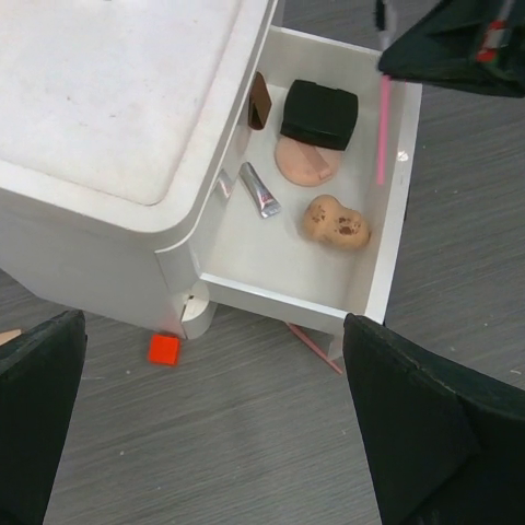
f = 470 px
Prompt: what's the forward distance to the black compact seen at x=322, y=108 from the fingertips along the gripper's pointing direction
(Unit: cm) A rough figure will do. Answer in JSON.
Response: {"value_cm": 30}

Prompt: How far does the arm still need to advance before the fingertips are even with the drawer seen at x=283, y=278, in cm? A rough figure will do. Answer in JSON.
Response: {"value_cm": 17}

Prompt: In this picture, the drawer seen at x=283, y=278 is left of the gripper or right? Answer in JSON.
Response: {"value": "right"}

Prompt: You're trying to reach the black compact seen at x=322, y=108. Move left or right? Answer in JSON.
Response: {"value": "right"}

